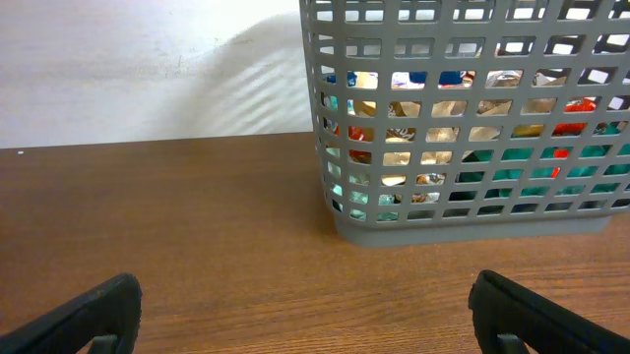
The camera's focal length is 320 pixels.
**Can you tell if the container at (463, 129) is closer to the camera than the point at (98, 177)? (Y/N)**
Y

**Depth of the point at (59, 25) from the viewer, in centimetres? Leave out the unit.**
48.5

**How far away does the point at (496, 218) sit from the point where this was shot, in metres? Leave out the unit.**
0.328

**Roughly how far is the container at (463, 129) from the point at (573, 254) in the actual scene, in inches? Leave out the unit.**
8.2

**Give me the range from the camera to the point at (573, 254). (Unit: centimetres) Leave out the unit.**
33.3

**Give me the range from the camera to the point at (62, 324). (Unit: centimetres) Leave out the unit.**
6.3

